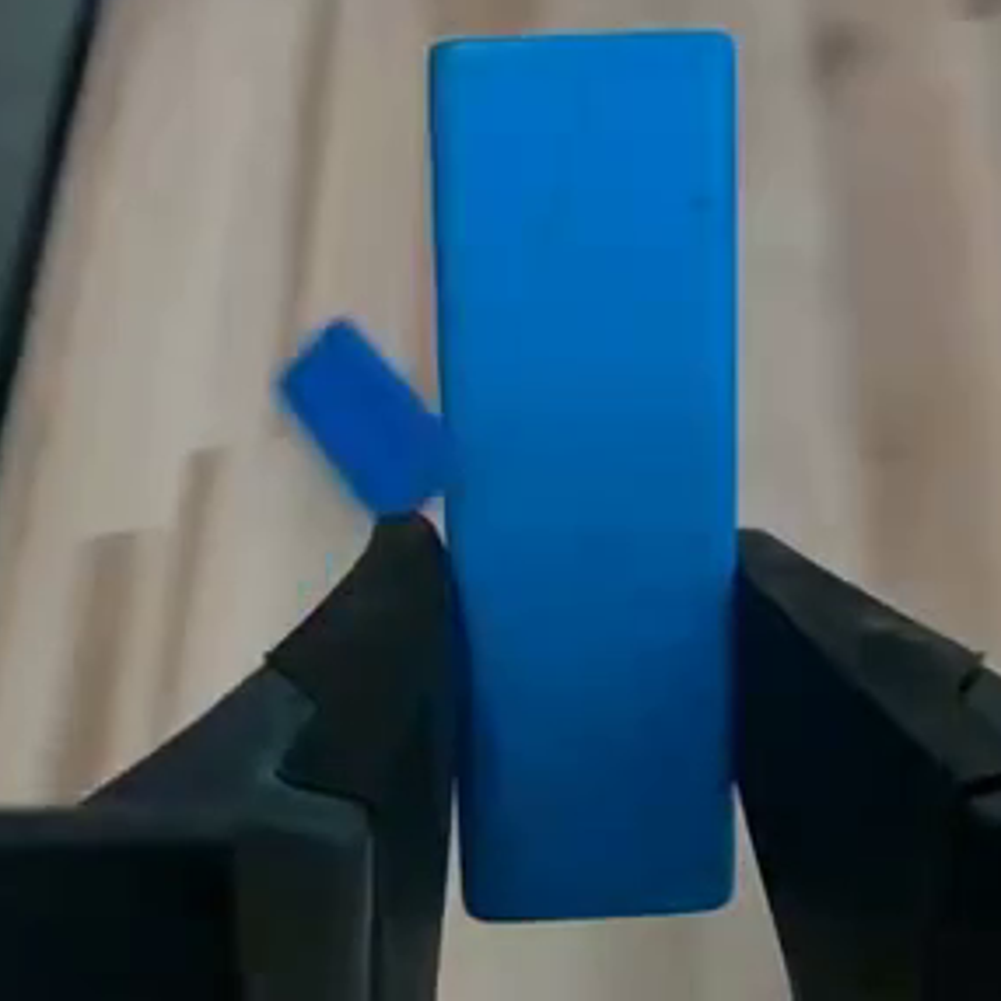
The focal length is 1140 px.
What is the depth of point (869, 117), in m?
0.32
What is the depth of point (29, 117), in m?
0.54
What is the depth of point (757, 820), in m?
0.09
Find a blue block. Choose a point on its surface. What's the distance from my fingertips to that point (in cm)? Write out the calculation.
Where the fingertips would meet: at (590, 573), depth: about 10.9 cm
Blue block: at (586, 120), depth: about 8.9 cm
Forward = object depth - fingertip depth = 8.9 - 10.9 = -2.0 cm
Right of the fingertips: about -0.2 cm
Down from the fingertips: about -3.9 cm
Distance = sqrt(forward^2 + right^2 + down^2) = sqrt((-2.0)^2 + (-0.2)^2 + (-3.9)^2) = 4.4 cm
